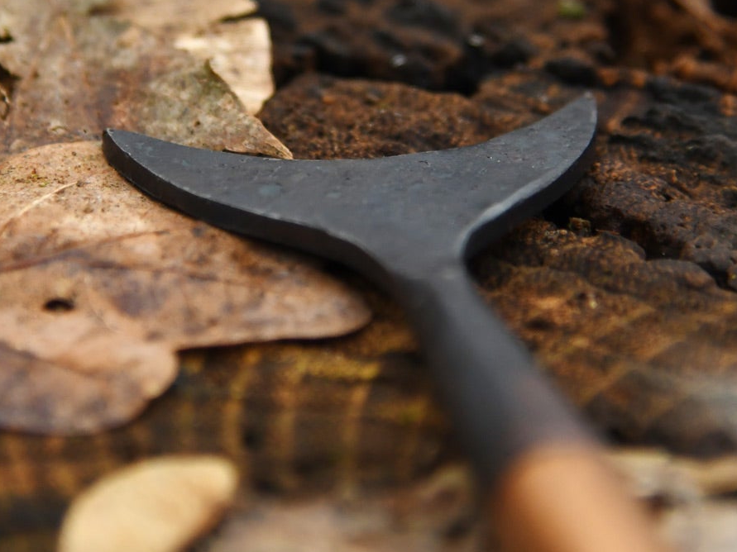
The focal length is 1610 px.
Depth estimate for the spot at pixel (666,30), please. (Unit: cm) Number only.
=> 19.0
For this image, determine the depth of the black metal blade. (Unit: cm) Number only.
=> 14.5
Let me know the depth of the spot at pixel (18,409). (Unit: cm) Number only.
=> 13.4
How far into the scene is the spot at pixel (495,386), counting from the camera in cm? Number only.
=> 12.4
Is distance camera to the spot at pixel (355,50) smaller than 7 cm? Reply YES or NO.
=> NO.
